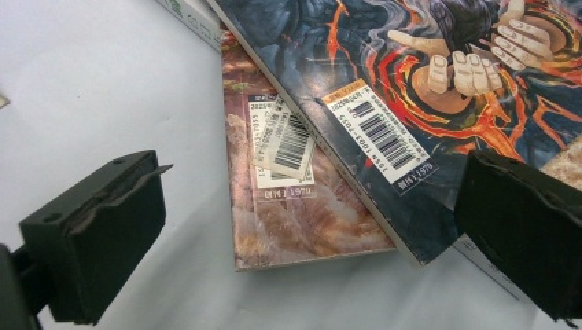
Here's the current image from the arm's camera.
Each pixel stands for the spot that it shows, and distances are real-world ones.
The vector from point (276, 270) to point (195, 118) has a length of 7.6cm.
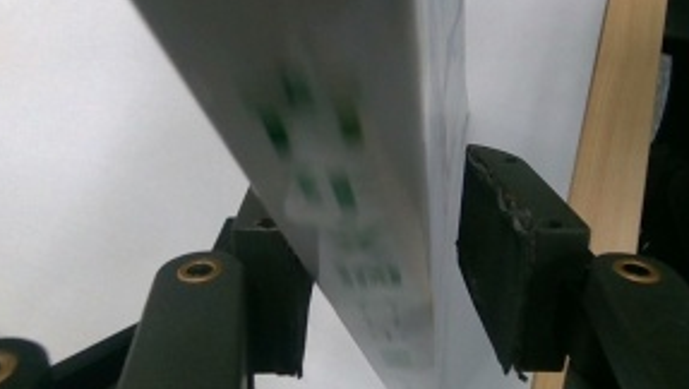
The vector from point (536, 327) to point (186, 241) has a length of 25.0cm.
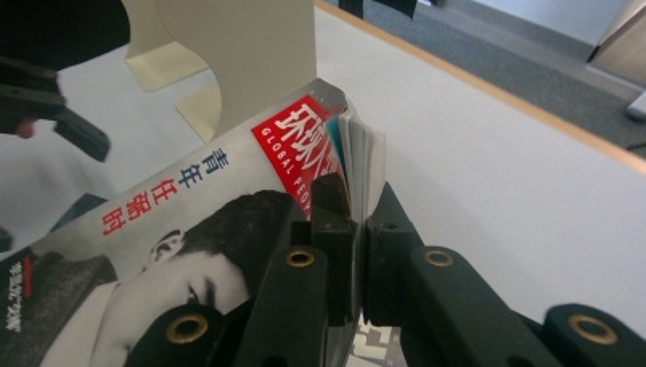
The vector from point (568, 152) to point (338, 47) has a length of 27.6cm.
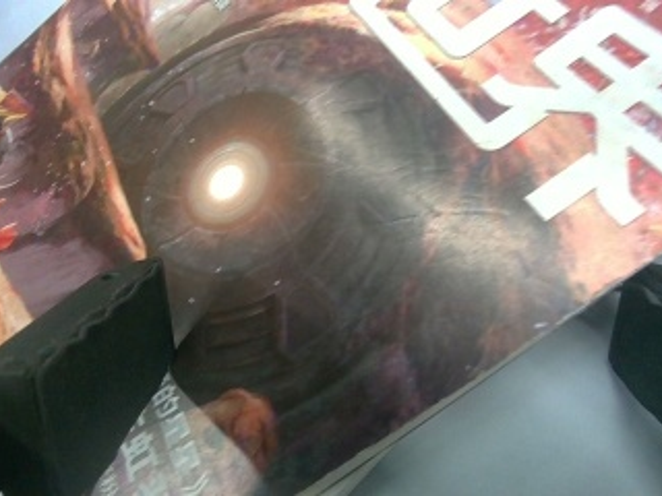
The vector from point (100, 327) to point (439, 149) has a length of 7.0cm.
